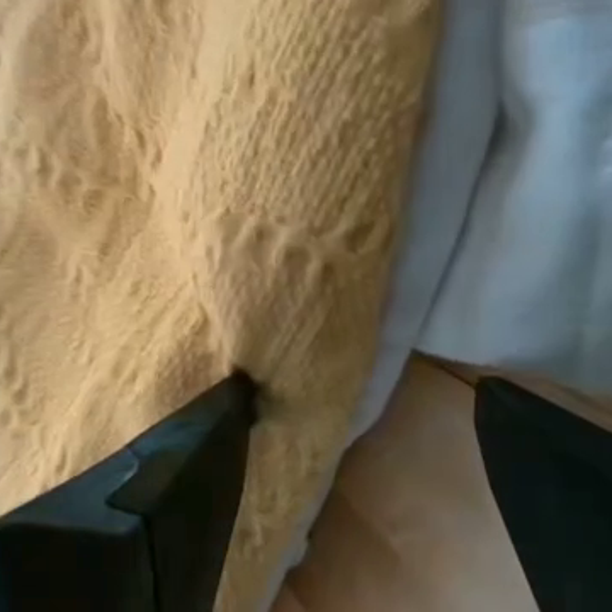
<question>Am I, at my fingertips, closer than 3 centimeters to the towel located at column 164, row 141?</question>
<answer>No</answer>
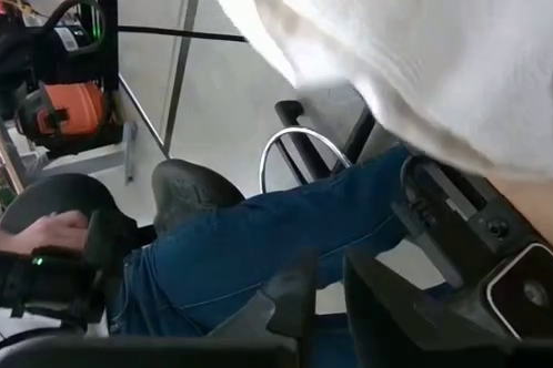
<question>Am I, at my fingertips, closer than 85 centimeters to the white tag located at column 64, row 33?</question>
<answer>Yes</answer>
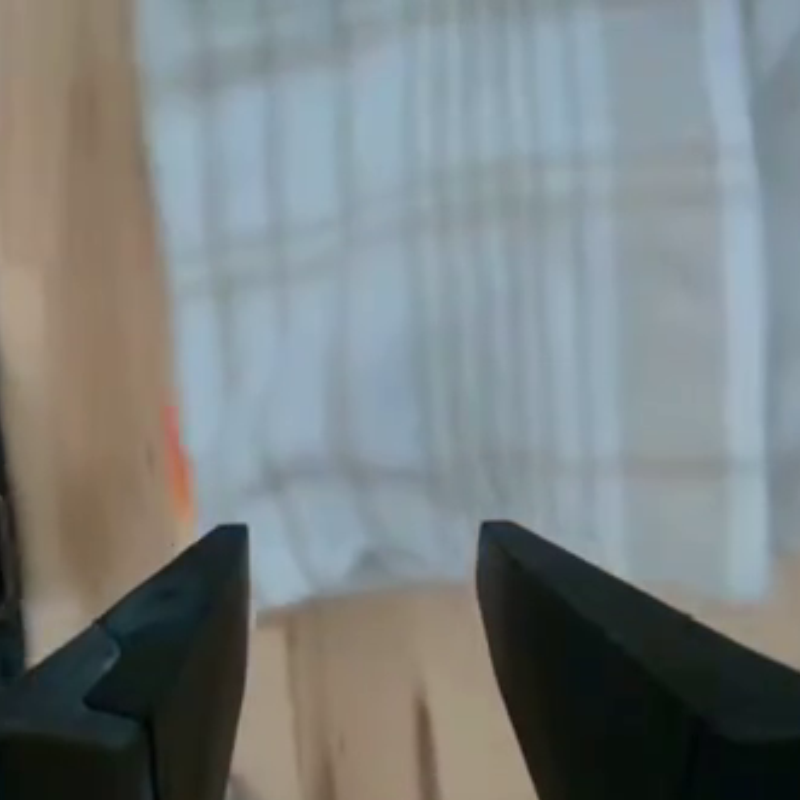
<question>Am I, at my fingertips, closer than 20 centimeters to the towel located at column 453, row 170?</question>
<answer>Yes</answer>
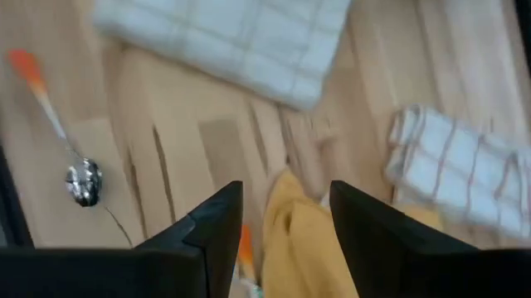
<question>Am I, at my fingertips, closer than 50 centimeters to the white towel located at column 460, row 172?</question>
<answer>Yes</answer>
